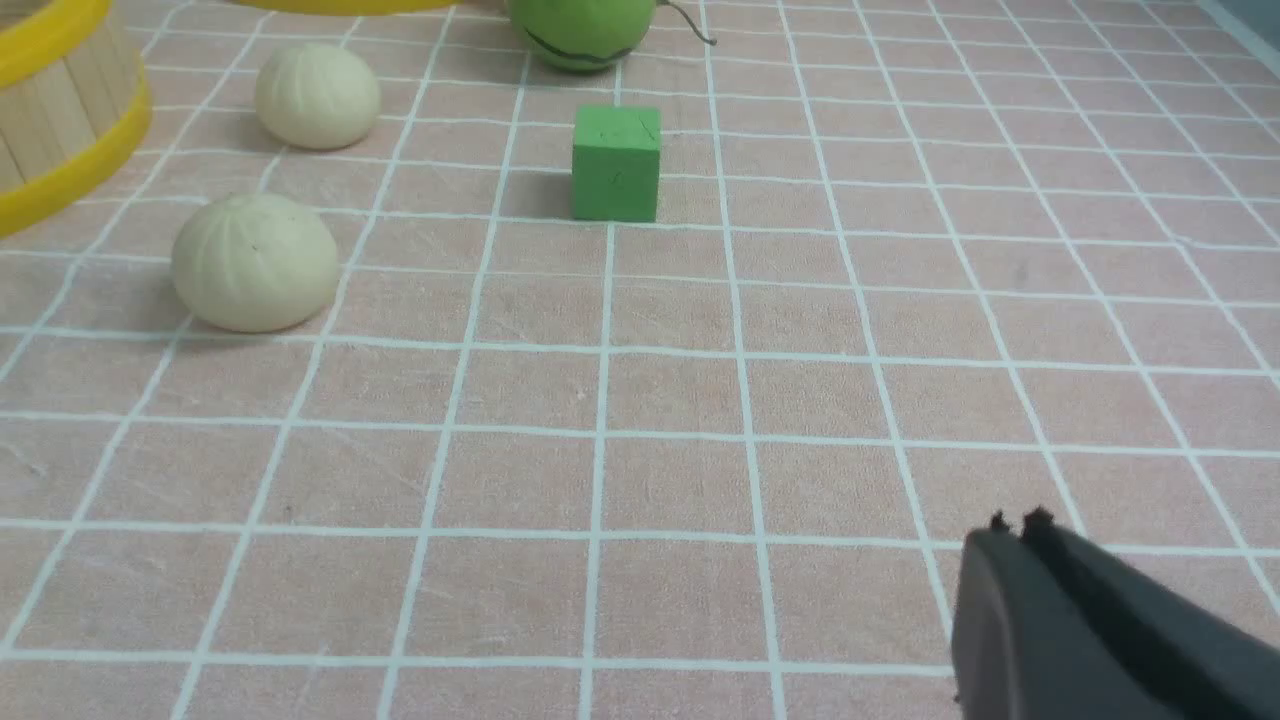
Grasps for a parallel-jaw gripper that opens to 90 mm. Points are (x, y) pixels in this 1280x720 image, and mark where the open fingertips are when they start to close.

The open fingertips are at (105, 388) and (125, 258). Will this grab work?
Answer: No

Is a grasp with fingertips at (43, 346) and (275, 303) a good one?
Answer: No

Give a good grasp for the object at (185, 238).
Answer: [[190, 361], [339, 222]]

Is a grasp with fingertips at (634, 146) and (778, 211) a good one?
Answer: No

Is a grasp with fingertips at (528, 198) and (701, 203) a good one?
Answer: Yes

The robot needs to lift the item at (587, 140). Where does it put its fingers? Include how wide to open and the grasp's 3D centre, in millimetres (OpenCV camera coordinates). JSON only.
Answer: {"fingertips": [[552, 181], [680, 187]], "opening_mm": 57, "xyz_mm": [-19, -85, 401]}

